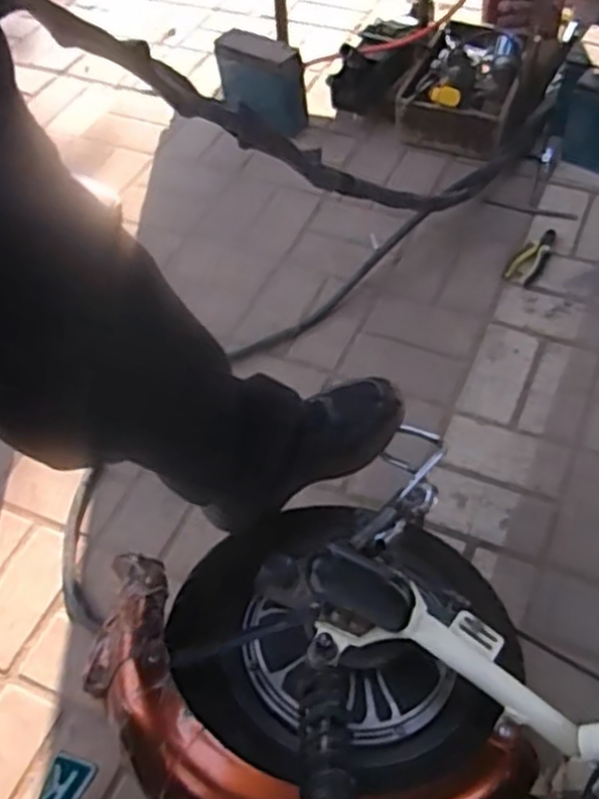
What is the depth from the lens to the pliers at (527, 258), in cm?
127.0
